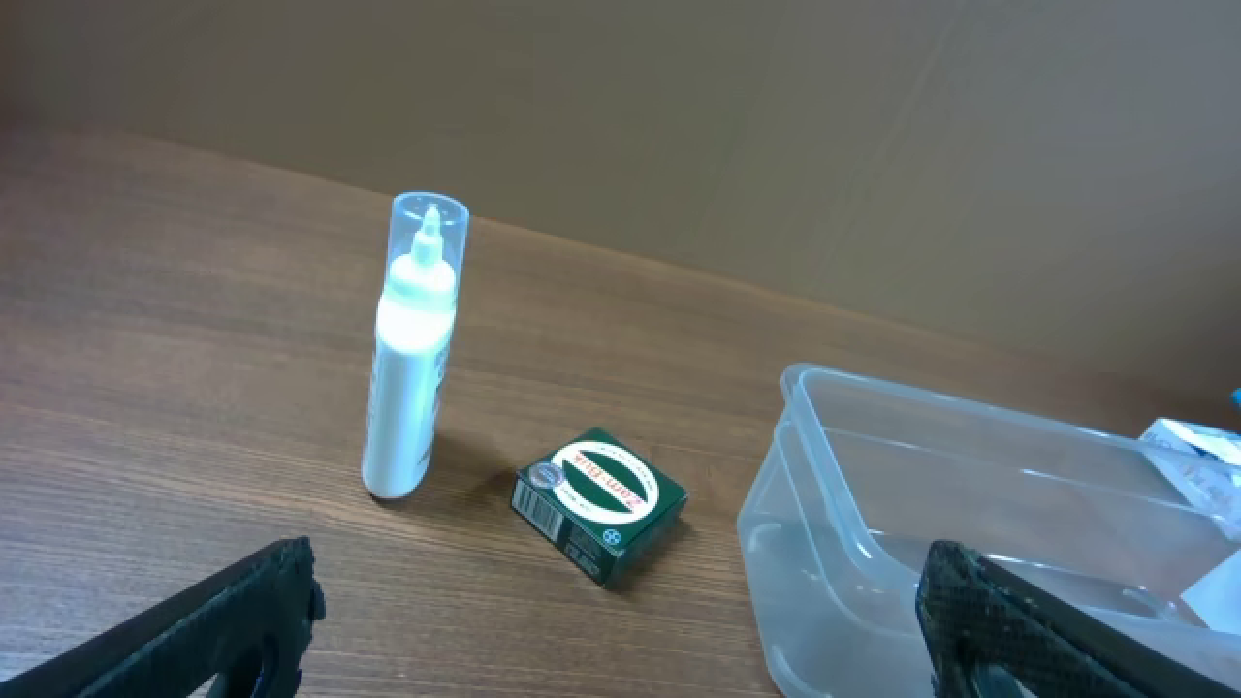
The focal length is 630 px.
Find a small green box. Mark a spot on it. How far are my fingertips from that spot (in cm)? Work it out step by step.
Where the fingertips would meet: at (615, 573), depth: about 9.5 cm
Small green box: at (602, 503), depth: about 29.8 cm
Ahead = object depth - fingertip depth = 29.8 - 9.5 = 20.3 cm
Right of the fingertips: about -0.8 cm
Down from the fingertips: about 3.9 cm
Straight-line distance = sqrt(ahead^2 + right^2 + down^2) = sqrt(20.3^2 + (-0.8)^2 + 3.9^2) = 20.7 cm
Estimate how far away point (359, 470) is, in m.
0.307
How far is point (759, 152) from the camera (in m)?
0.569
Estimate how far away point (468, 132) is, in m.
0.552
